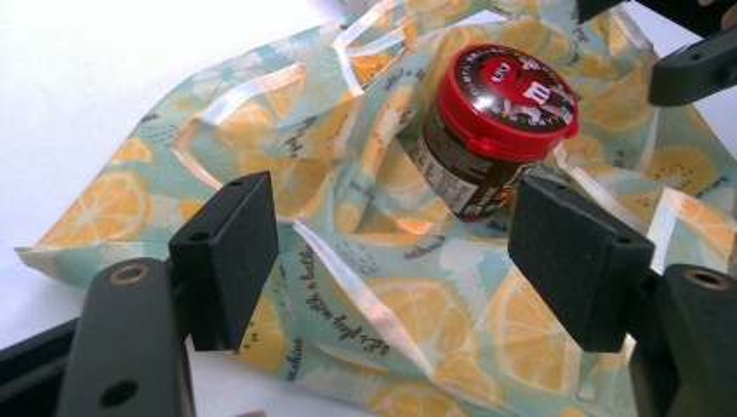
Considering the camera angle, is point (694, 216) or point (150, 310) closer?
point (150, 310)

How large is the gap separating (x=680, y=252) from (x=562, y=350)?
55mm

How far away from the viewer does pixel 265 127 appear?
14.3cm

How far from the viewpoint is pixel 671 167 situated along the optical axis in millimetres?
217

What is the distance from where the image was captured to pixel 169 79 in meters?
0.239

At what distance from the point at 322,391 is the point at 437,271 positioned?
0.231 ft

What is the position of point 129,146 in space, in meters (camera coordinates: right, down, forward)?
(-0.109, -0.028, 0.171)

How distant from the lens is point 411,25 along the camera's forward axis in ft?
0.808

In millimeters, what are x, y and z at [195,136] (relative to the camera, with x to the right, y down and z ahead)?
(-64, -27, 140)

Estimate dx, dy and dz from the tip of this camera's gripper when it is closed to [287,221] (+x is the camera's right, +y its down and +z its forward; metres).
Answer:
(-0.031, 0.009, 0.015)

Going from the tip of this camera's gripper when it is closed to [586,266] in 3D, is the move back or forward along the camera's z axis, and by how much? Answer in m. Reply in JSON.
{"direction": "back", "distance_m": 0.031}

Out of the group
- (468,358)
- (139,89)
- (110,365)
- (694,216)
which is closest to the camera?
(110,365)

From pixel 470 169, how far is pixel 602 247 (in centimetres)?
11.2

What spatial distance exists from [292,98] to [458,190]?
3.67 inches

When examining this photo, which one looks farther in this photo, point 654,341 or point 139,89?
point 139,89

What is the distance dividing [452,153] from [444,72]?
42 millimetres

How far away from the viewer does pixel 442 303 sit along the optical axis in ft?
0.416

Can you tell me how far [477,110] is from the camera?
0.162 m

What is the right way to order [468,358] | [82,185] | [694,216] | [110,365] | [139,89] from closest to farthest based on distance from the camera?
1. [110,365]
2. [468,358]
3. [694,216]
4. [82,185]
5. [139,89]

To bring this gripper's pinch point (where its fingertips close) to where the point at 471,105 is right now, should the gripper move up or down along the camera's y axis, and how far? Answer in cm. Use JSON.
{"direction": "up", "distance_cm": 4.0}

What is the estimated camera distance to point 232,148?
0.148 metres

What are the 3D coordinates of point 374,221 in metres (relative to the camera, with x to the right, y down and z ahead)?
(0.003, 0.006, 0.183)

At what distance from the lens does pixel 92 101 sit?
218 mm

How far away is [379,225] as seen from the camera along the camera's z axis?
7.21 inches

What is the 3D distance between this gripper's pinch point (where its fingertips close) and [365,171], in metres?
0.067

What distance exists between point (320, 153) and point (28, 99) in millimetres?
178

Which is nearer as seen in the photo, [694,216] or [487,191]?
[694,216]
